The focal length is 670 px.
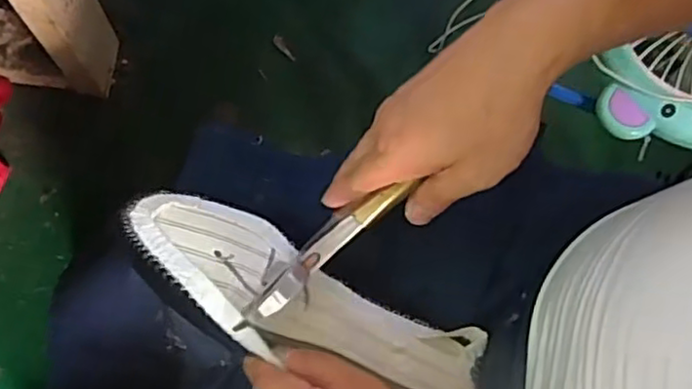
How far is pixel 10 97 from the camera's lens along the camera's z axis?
100.4 centimetres

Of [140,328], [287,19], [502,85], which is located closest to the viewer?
[502,85]

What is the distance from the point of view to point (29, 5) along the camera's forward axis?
2.449ft

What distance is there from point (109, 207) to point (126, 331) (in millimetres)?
512

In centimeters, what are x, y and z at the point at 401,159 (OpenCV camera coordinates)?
(2.9, -1.9, 35.6)

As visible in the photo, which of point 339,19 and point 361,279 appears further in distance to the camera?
point 339,19

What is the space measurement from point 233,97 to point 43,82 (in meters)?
0.286

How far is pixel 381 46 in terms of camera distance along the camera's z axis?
113.7cm

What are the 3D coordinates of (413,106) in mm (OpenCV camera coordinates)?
(36, -47, 356)

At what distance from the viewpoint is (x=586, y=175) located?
53.6 cm

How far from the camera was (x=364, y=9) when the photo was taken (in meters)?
1.143

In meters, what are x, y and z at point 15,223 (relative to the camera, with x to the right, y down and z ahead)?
(-0.500, 0.044, 0.988)

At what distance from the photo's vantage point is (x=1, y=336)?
944mm

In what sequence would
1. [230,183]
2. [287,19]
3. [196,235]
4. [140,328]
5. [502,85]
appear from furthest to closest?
[287,19] → [140,328] → [230,183] → [196,235] → [502,85]

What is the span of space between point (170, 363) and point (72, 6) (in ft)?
1.723

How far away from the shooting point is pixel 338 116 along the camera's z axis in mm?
1097

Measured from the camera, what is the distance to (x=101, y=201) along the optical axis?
101.2 cm

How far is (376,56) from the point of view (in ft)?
3.713

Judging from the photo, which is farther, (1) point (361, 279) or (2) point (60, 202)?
(2) point (60, 202)

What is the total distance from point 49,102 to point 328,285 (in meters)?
0.746

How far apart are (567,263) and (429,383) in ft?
0.372

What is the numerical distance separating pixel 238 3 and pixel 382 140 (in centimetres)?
80.2

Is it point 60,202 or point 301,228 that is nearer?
point 301,228
